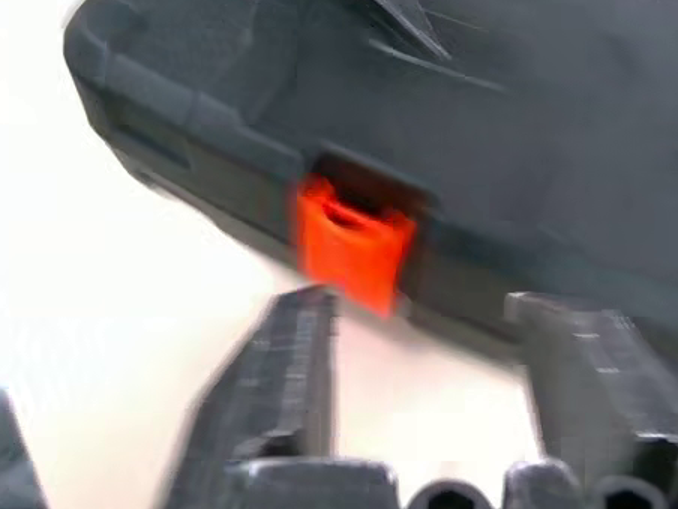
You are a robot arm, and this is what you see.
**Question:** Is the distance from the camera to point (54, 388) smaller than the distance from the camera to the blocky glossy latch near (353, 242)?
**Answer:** no

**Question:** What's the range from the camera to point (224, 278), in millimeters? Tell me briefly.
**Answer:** The z-distance from the camera to point (224, 278) is 212 mm.

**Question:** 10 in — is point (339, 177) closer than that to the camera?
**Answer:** yes

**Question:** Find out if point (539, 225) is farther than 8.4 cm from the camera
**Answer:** yes

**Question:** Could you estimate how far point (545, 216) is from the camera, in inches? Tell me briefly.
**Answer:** From the viewpoint of this photo, point (545, 216) is 4.7 in away.

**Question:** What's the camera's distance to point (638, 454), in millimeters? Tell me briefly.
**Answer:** The z-distance from the camera to point (638, 454) is 63 mm.

